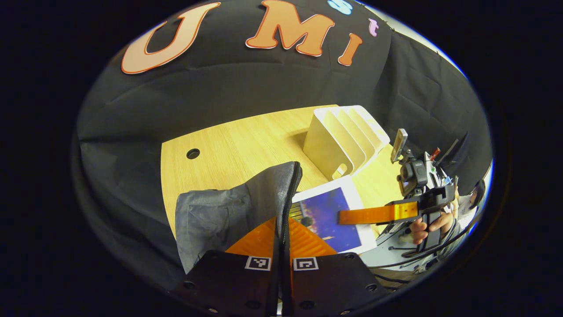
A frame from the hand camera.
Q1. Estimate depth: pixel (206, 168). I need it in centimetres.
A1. Its depth is about 43.3 centimetres.

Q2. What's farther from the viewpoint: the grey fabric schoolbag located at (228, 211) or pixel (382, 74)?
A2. The farther one is pixel (382, 74).

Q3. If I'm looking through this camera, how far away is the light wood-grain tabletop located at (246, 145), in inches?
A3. I'd say 20.7 inches.

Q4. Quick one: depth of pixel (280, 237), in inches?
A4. Approximately 3.8 inches.

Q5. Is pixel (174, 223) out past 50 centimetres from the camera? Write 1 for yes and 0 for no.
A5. 0

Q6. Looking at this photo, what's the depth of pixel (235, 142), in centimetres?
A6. Close to 52.8 centimetres.

